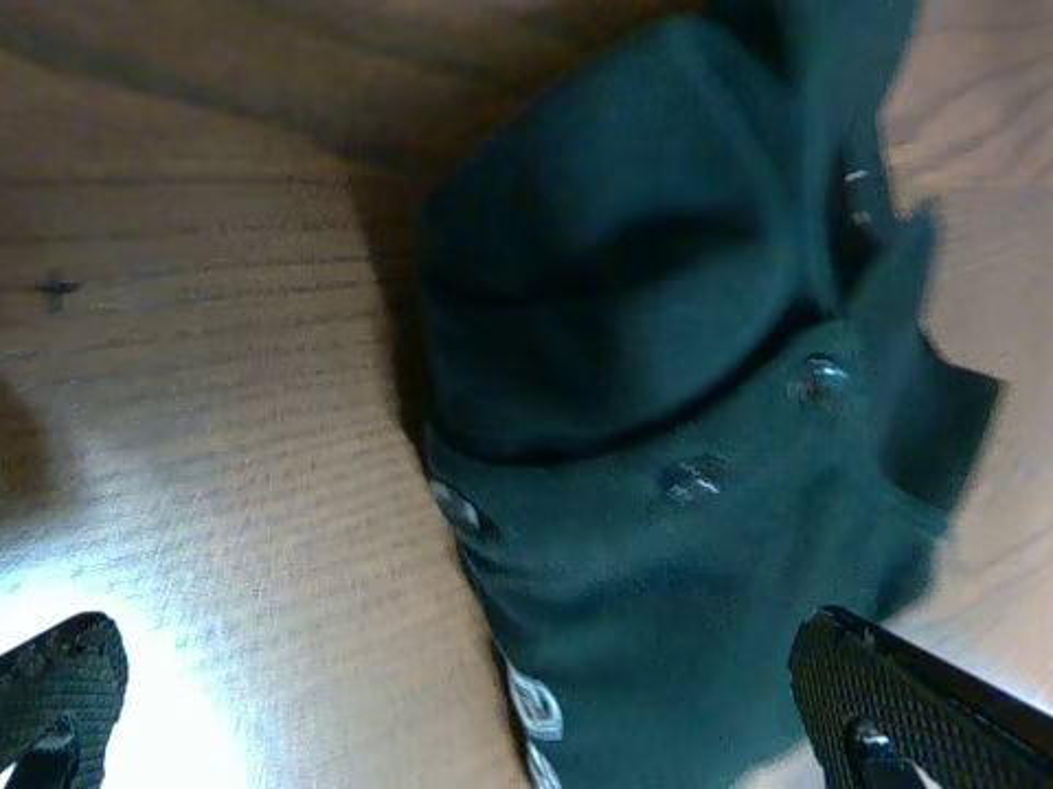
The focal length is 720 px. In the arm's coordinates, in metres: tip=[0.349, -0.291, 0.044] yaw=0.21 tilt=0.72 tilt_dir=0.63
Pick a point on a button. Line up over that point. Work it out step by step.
Button: at (692, 481)
Going straight down, the gripper lands at: (279, 528)
Error right in the picture ~ 0.059 m
Error up in the picture ~ 0.011 m
Picture right, in the arm's axes = (cos(yaw), sin(yaw)) = (cos(0.21), sin(0.21)) = (0.978, 0.208)
Picture up, in the arm's axes = (-sin(yaw), cos(yaw)) = (-0.208, 0.978)
Move = error right * picture right + error up * picture up = 0.059 * (0.978, 0.208) + 0.011 * (-0.208, 0.978) = (0.055, 0.023) m
New position = tip + move = (0.349, -0.291) + (0.055, 0.023) = (0.404, -0.268) m
Length of the move = sqrt(0.055**2 + 0.023**2) = 0.060 m
Lined up already (within 0.02 m)? 0.060 >= 0.02, so no
